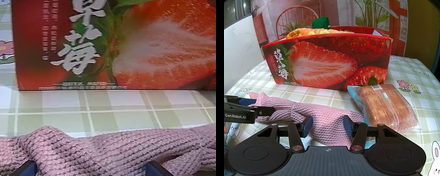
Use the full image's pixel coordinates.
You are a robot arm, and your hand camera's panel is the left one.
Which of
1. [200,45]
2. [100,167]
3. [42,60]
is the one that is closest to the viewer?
[100,167]

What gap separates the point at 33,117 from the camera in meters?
0.197

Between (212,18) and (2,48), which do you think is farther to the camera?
(2,48)

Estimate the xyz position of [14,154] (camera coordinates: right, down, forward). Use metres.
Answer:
(-0.060, 0.042, 0.139)

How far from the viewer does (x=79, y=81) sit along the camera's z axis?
22.4 centimetres

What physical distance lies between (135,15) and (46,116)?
0.115 meters

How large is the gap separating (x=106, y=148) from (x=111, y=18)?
0.104m

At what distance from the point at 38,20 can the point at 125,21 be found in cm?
7.0

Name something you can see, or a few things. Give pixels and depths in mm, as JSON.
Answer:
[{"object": "pink knitted cloth", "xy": [95, 158], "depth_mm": 139}, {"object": "strawberry box", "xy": [159, 38], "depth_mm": 209}]

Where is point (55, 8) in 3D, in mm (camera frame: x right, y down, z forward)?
(-39, -62, 172)

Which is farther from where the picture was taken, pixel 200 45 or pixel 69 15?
pixel 200 45

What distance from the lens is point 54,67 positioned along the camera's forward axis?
208 millimetres

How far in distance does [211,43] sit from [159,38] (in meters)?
0.061

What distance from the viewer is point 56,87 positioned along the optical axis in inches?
8.83

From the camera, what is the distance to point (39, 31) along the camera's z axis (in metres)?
0.181

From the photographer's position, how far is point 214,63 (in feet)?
0.799

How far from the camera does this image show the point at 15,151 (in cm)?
14.1

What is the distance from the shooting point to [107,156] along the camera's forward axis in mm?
141
